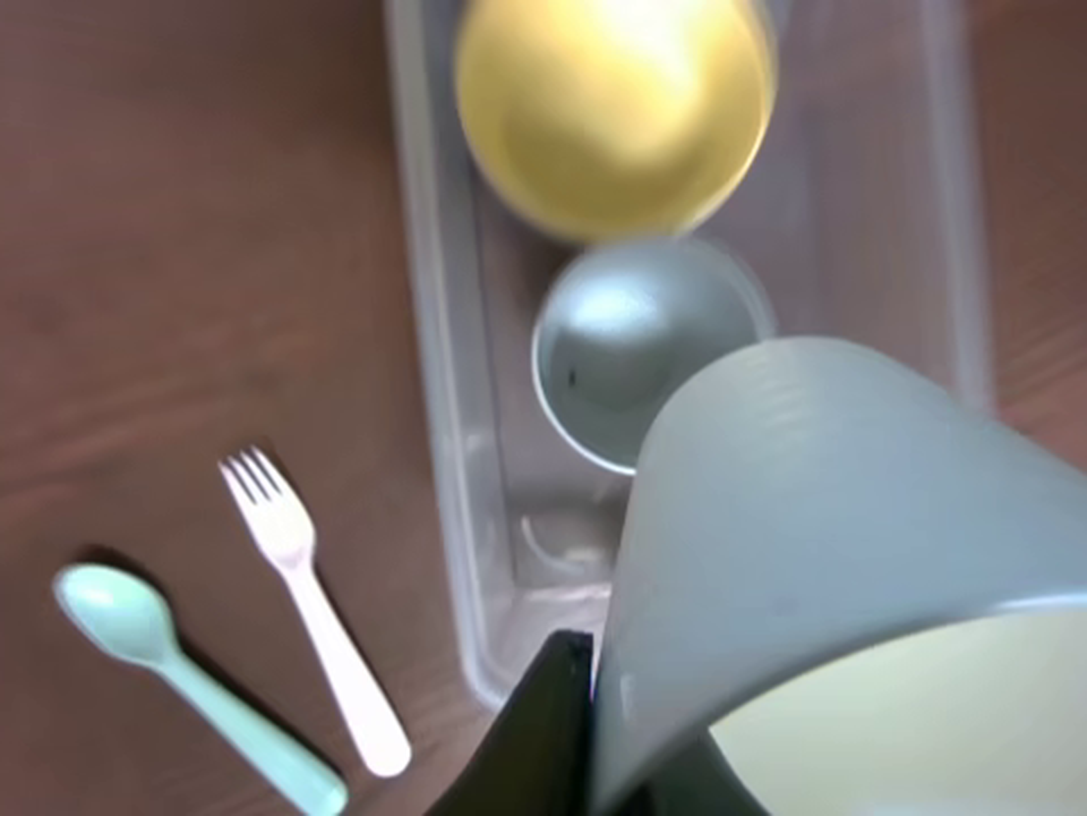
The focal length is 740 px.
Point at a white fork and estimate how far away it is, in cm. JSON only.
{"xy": [275, 513], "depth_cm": 33.0}
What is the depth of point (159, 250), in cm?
32.6
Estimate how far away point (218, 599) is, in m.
0.332
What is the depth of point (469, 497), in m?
0.338
